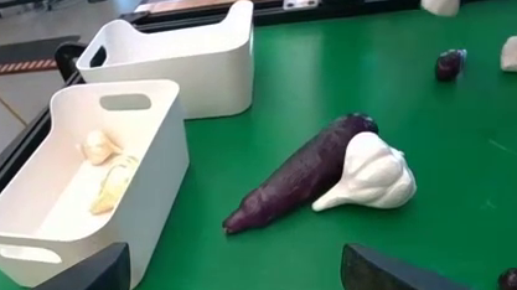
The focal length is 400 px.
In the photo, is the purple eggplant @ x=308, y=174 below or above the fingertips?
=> Above.
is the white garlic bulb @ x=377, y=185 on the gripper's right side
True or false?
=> True.
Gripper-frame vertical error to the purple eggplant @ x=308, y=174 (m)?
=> Down by 0.040 m.
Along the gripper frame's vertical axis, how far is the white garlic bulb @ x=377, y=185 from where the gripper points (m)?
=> Down by 0.037 m.
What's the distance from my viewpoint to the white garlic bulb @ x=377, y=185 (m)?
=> Approximately 0.297 m.
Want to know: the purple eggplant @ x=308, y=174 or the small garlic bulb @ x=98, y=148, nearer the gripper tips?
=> The purple eggplant.
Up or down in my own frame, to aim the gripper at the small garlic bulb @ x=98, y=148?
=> Down.
